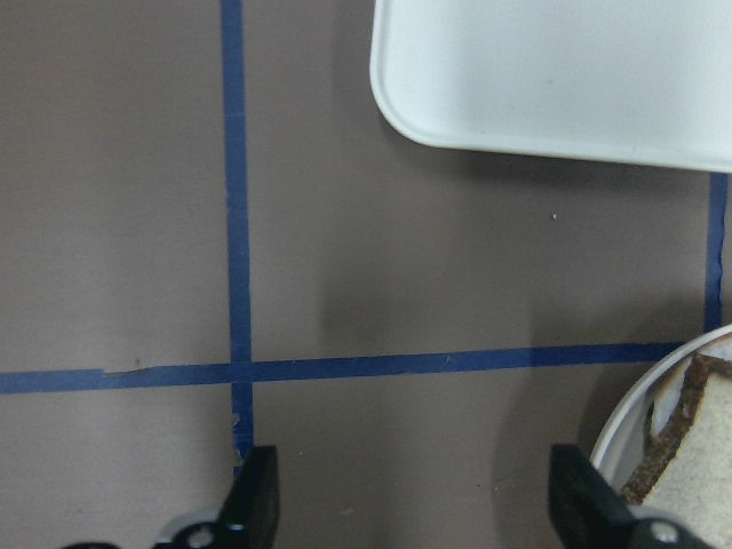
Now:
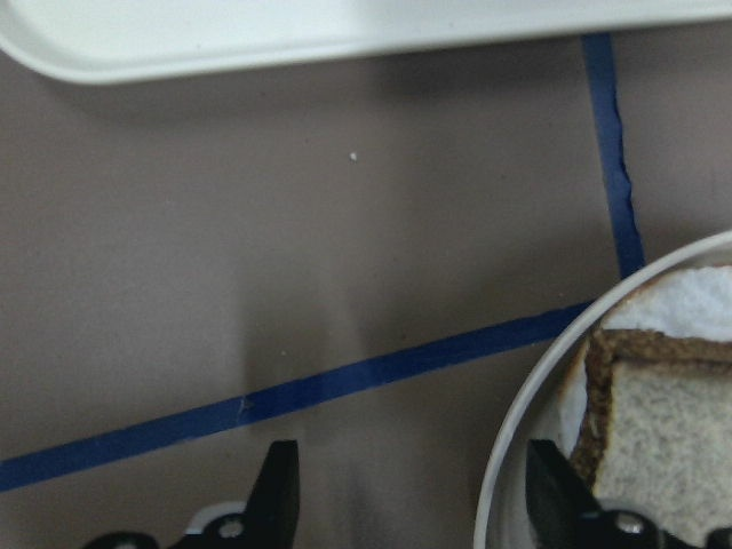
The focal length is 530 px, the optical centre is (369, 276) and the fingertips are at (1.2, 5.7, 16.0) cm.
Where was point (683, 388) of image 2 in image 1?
out of view
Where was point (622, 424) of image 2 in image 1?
[704, 413]
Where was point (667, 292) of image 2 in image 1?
out of view
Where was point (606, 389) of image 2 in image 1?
[700, 388]
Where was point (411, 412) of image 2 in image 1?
[550, 388]
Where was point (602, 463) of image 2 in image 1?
[686, 435]
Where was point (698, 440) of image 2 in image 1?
out of view
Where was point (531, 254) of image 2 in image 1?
[649, 303]
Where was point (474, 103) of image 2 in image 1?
[637, 200]
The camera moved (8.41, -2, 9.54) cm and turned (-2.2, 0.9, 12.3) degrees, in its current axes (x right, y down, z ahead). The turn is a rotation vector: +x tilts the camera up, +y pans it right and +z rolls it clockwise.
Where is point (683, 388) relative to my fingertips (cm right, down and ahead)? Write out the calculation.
In image 1: out of view, so can't triangulate
Estimated depth: about 14.1 cm
Right of the camera = (x - centre x) * depth / focal length = (683 - 369) * 14.1 / 530 = 8.4 cm
Down from the camera = (y - centre y) * depth / focal length = (388 - 276) * 14.1 / 530 = 3.0 cm
Offset = (right, down, depth) - fingertips = (8.4, 3.0, 14.1) - (1.2, 5.7, 16.0) = (7.2, -2.7, -1.9) cm
Between the fingers? no
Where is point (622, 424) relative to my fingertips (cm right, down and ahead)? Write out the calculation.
In image 1: (704, 413)
Lens distortion: small
Corrected for the turn = (704, 413) rotated by (2.2, -0.9, -12.3) degrees = (709, 318)
Disparity in y = 318 - 424 = -106 px
Pixels from centre = 318 - 276 = 42 px
Depth = (focal length * move down - pixels from centre * move ahead) / disparity = (530 * (-2) - 42 * 9.54) / (-106) = (-1060 - 400.68) / (-106) = -1460.68 / (-106) = 13.8 cm
Right of the camera = (x - centre x) * depth / focal length = (622 - 369) * 13.8 / 530 = 6.6 cm
Down from the camera = (y - centre y) * depth / focal length = (424 - 276) * 13.8 / 530 = 3.9 cm
Offset = (right, down, depth) - fingertips = (6.6, 3.9, 13.8) - (1.2, 5.7, 16.0) = (5.4, -1.8, -2.2) cm
Between the fingers? no
